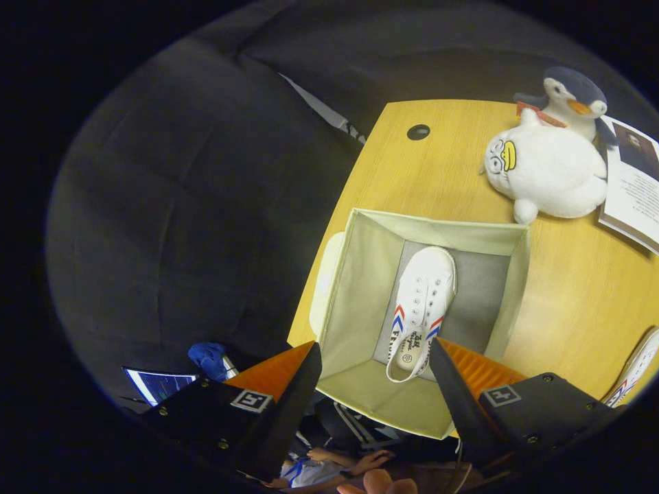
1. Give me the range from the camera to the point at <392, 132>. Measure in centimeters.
12.9 centimeters
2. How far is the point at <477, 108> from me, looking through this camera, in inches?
3.4 inches
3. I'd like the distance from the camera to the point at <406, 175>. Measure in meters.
0.113 meters
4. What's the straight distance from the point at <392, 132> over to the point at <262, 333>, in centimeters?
26.9 centimeters
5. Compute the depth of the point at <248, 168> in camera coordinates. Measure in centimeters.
17.8 centimeters
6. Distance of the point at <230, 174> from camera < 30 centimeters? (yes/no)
Yes
